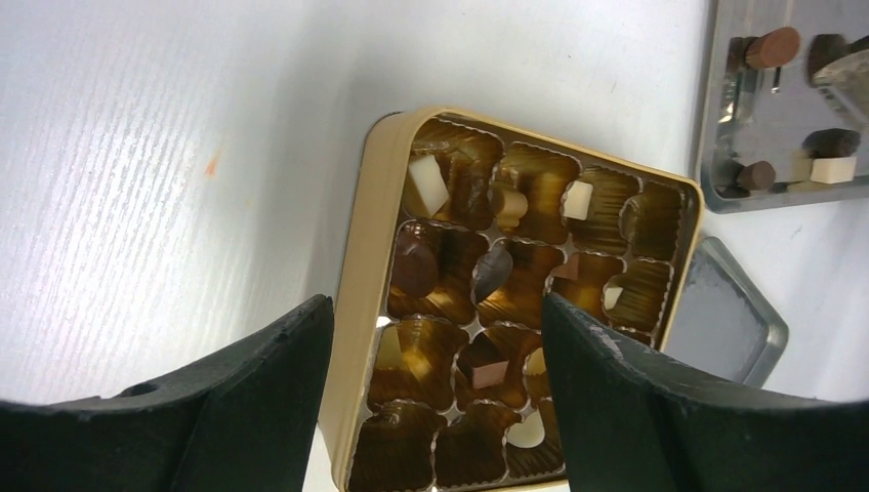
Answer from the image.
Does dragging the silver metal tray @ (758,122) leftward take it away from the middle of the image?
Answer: no
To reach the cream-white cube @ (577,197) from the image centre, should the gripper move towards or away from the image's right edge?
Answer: towards
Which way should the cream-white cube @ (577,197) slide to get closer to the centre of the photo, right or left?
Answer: left
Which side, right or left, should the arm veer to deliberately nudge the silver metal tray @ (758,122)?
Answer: right
